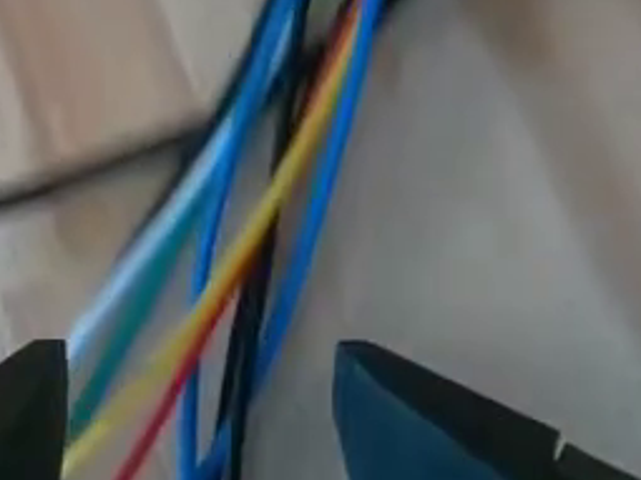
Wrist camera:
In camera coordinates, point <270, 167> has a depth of 0.126m.
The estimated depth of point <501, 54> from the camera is 0.127m.
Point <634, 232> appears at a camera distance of 0.119m.
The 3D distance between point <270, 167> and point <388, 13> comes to 0.030m.
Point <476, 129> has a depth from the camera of 0.124m.
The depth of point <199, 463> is 0.117m.
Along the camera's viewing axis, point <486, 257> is 0.120m out.
